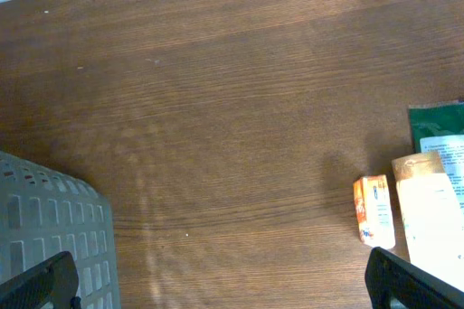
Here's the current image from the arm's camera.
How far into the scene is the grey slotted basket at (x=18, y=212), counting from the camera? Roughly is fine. About 9 inches
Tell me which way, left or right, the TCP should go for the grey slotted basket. Left
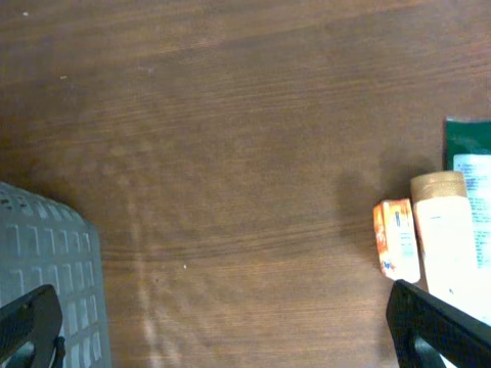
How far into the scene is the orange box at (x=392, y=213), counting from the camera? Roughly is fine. About 12 inches
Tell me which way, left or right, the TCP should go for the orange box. Right
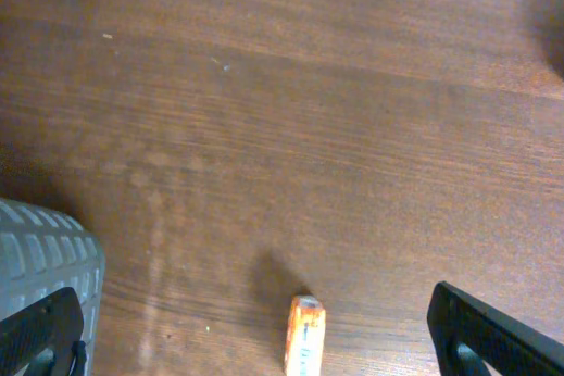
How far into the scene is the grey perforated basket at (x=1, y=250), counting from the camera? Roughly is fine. About 7 inches
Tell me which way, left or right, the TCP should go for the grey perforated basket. Left
